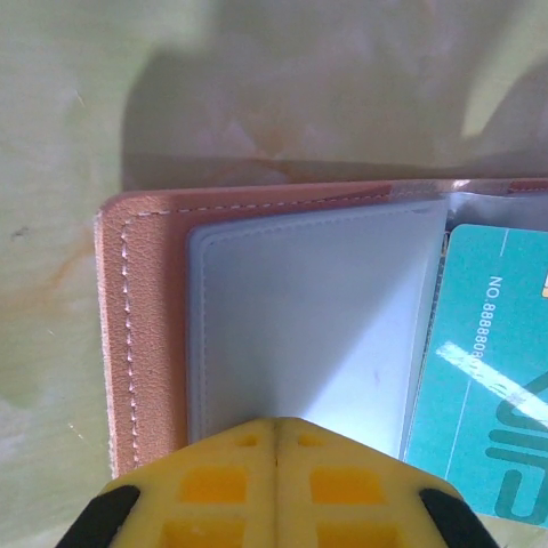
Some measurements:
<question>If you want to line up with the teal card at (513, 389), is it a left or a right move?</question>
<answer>right</answer>
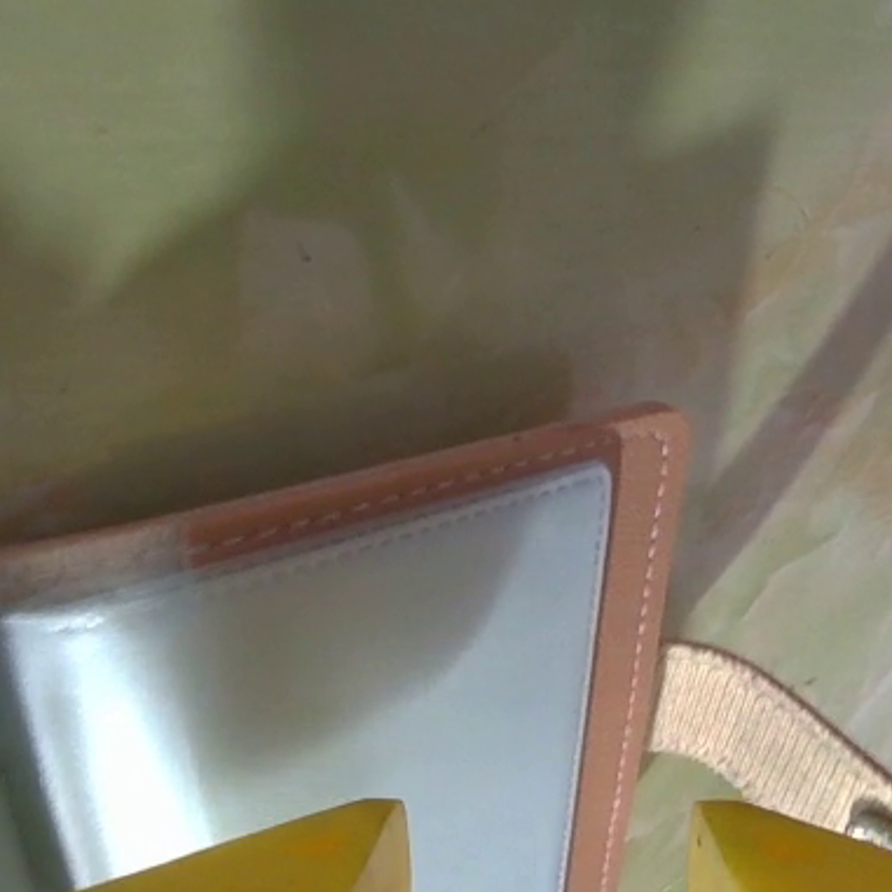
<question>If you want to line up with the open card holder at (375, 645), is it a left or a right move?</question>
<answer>left</answer>
